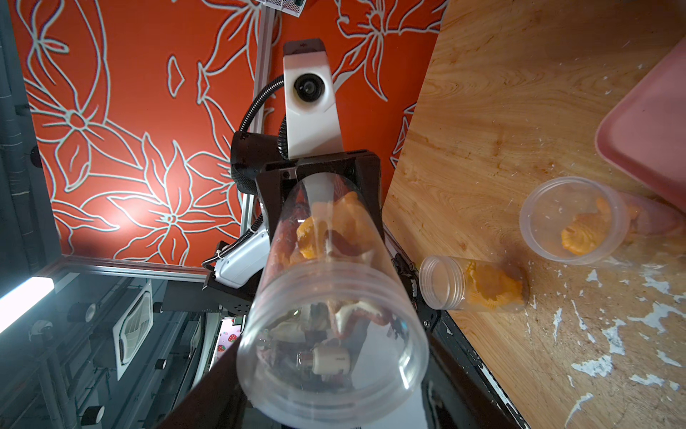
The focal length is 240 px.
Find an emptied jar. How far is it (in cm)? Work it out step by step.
Pixel: (461, 283)
Opposite edges: (419, 281), (527, 287)
Apparent size = √((527 − 419)² + (287 − 281)²) = 108 px
Physical size ≈ 14.2 cm
Depth = focal length × physical size / apparent size = 240 × 14.2 / 108 = 31.6 cm
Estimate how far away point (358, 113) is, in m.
0.70
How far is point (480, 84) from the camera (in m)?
0.45
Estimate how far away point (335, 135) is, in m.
0.20
